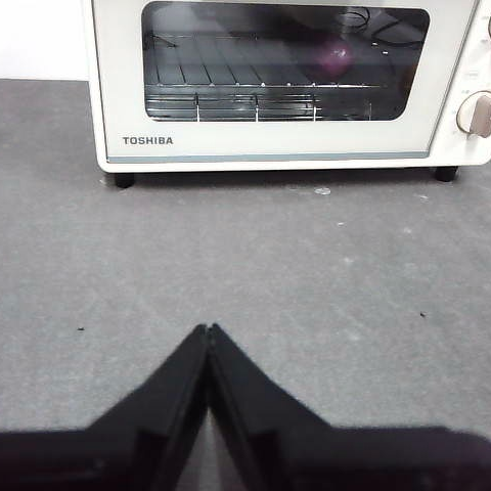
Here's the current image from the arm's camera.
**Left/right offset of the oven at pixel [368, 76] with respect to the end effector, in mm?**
131 mm to the right

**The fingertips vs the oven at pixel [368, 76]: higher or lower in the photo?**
Lower

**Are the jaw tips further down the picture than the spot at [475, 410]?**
No

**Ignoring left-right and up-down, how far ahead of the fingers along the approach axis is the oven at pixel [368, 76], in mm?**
304 mm

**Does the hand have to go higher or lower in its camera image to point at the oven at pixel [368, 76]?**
Up

